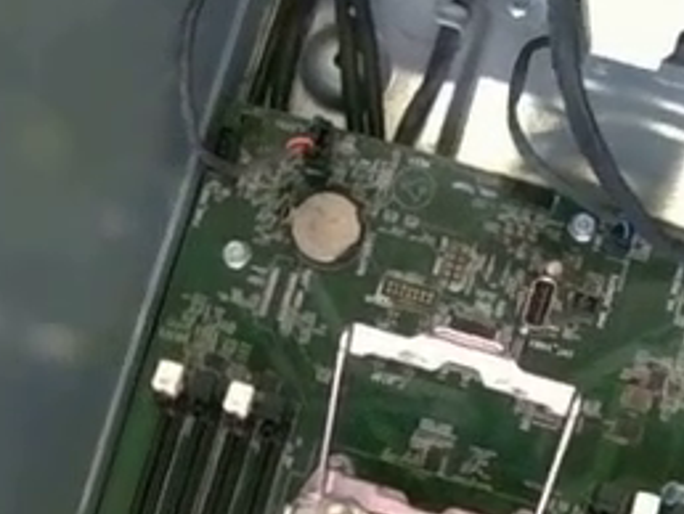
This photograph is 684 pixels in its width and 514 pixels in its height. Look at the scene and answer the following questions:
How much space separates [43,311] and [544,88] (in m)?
0.17

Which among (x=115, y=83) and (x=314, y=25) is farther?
(x=314, y=25)

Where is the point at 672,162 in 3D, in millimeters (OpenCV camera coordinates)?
(101, -29, 317)

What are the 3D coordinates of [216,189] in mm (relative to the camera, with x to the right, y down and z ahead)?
(-36, -19, 320)

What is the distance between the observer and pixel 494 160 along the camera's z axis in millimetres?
324

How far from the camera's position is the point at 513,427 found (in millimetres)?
295

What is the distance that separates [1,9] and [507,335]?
0.17m

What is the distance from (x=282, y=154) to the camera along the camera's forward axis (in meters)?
0.32

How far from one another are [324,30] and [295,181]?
5.4 centimetres

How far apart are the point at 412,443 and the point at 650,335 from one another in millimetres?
75

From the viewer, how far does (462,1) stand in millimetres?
332

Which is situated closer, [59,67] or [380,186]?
[59,67]

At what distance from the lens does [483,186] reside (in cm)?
31.0

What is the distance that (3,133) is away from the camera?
204 millimetres

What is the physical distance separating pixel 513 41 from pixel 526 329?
0.09 m

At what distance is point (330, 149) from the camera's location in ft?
1.04

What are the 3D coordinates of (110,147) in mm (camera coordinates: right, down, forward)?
(-54, -25, 260)

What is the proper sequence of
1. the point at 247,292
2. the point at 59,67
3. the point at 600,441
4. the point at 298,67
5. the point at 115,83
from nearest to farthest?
the point at 59,67
the point at 115,83
the point at 600,441
the point at 247,292
the point at 298,67

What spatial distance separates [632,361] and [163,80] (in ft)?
0.49

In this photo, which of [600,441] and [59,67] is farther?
[600,441]

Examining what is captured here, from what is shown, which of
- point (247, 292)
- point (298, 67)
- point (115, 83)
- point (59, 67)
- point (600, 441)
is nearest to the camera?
point (59, 67)

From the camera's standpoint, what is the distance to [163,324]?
12.40 inches

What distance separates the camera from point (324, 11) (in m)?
0.34
